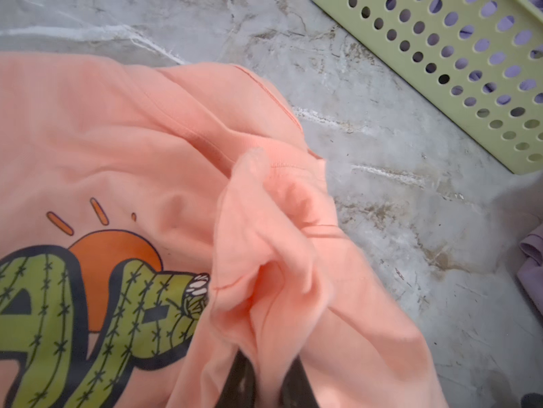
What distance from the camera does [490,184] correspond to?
216 mm

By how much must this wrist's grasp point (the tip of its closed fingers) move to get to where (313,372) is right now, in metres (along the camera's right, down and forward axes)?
(0.020, 0.015, 0.006)

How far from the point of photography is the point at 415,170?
0.200m

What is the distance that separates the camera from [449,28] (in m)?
0.182

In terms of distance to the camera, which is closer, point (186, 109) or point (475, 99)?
point (186, 109)

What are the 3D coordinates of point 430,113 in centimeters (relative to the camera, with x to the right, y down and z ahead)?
(15.3, -8.1, 22.6)

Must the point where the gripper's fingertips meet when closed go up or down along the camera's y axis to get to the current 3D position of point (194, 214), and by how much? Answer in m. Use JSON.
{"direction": "up", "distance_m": 0.049}

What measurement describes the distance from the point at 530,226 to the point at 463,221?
0.249ft

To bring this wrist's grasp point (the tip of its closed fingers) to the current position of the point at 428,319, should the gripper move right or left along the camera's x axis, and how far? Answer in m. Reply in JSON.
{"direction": "right", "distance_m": 0.114}

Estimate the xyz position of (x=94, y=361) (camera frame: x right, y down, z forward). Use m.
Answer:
(-0.086, 0.071, 0.107)

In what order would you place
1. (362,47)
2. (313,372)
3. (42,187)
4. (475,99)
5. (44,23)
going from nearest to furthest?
(313,372)
(42,187)
(44,23)
(475,99)
(362,47)

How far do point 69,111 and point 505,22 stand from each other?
287mm

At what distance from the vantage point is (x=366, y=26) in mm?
216

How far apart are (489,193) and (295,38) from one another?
0.222 metres

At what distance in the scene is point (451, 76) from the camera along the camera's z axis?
0.201 metres

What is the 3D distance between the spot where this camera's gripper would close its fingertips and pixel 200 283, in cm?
5.2

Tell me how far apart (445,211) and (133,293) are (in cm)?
23.7

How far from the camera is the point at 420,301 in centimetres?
16.5

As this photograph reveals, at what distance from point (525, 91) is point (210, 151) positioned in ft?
0.790

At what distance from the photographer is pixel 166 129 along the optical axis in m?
0.145

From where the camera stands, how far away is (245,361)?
7.2 cm

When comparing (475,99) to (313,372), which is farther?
(475,99)

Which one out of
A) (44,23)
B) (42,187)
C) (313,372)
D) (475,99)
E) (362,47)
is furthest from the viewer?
(362,47)

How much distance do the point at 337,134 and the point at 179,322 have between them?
17.0 cm

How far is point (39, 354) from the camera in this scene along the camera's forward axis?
0.340 ft

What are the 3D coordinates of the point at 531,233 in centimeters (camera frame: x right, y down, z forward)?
(22.8, 2.4, 20.1)

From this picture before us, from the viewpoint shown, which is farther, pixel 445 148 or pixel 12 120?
pixel 445 148
